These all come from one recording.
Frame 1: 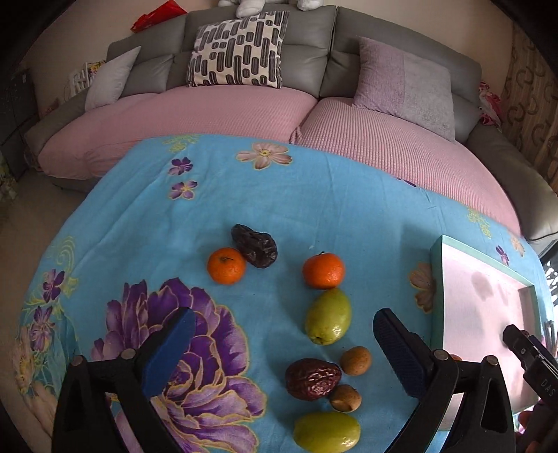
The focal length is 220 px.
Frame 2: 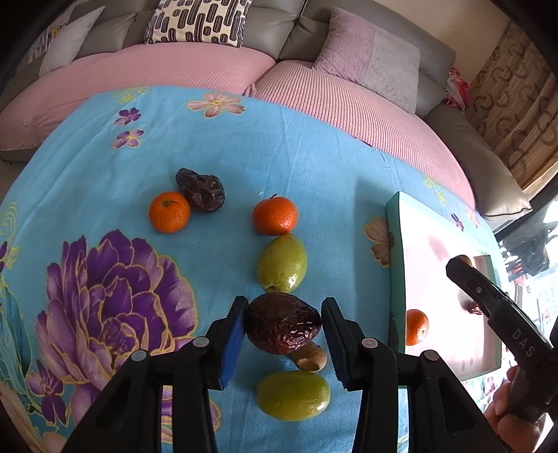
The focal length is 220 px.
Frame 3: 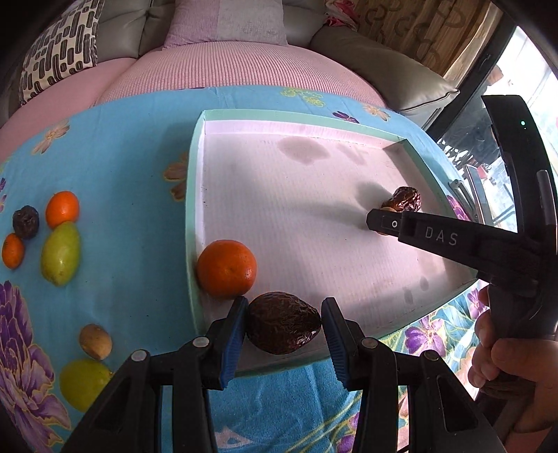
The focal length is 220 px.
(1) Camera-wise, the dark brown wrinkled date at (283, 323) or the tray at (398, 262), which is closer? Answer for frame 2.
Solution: The dark brown wrinkled date
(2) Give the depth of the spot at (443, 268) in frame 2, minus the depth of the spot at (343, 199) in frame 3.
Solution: 1.9 inches
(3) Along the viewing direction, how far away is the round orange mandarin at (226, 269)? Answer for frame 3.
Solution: 4.5 inches
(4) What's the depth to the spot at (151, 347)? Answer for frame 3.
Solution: 4.3 inches
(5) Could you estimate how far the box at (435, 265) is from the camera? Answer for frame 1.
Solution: 8.4 inches
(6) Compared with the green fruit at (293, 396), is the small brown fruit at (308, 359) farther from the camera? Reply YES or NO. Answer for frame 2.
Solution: YES
